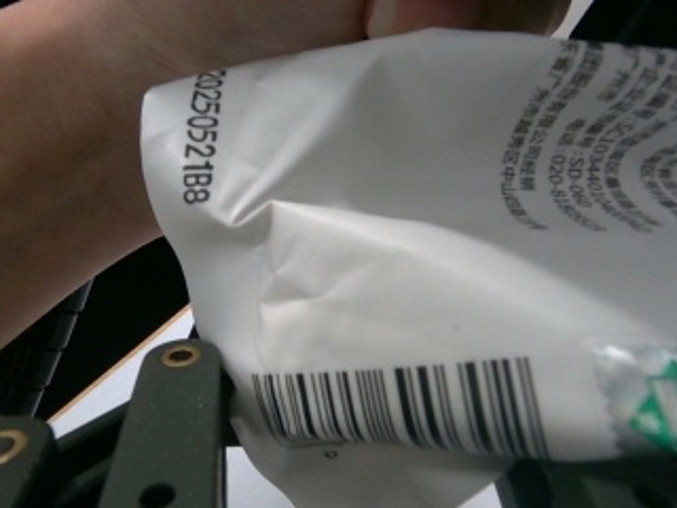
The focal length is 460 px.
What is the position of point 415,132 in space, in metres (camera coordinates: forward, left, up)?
(0.081, -0.013, 0.021)

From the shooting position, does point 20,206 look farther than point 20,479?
Yes

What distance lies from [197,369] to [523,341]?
0.05 metres

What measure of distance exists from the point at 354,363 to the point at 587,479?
0.03m

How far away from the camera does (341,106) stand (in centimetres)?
7.8

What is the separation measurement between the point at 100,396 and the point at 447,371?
37.2cm

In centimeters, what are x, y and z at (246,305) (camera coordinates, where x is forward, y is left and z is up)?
(8.0, 1.6, -0.9)

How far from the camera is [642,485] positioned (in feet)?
0.19

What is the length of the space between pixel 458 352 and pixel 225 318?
0.137 feet

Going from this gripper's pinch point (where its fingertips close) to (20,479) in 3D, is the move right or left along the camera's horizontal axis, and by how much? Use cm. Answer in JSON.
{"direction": "left", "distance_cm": 3.8}

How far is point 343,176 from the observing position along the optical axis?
0.08m

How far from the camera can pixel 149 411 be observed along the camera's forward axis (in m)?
0.07

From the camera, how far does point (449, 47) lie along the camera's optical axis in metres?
0.08

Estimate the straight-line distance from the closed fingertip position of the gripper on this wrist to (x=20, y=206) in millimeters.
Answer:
89

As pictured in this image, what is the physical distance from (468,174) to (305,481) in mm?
64

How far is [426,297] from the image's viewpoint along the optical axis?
0.07m

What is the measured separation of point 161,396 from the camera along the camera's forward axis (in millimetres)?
69

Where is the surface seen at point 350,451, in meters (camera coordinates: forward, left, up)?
(0.082, -0.002, -0.035)

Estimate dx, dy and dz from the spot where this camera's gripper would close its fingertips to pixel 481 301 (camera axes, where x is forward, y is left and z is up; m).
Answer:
(-0.050, -0.020, 0.002)

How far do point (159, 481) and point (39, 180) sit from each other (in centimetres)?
10.0

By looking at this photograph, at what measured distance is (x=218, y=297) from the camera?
0.08 metres

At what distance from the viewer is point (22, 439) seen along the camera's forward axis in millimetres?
59
